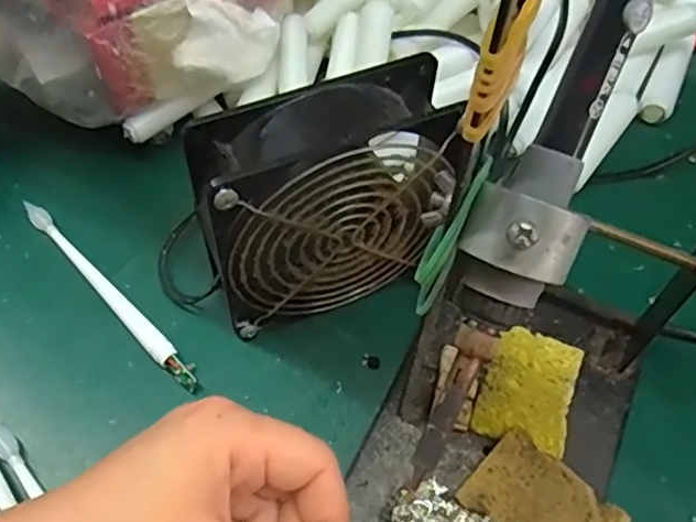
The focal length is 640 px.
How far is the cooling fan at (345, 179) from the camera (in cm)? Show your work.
Opposite edges: (201, 230), (471, 147)
True size ≈ 13.3 cm
Size in the image = sqrt((471 - 201)^2 + (230 - 147)^2) = 282 px
Depth = focal length * true size / size in the image = 640 * 13.3 / 282 = 30.2 cm
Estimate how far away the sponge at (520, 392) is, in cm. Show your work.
Opposite edges: (526, 328), (491, 438)
True size ≈ 5.4 cm
Size in the image = sqrt((526 - 491)^2 + (438 - 328)^2) = 115 px
Depth = focal length * true size / size in the image = 640 * 5.4 / 115 = 30.1 cm
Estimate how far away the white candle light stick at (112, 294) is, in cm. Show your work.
Opposite edges: (22, 203), (197, 388)
True size ≈ 14.0 cm
Size in the image = sqrt((197 - 22)^2 + (388 - 203)^2) = 255 px
Depth = focal length * true size / size in the image = 640 * 14.0 / 255 = 35.1 cm
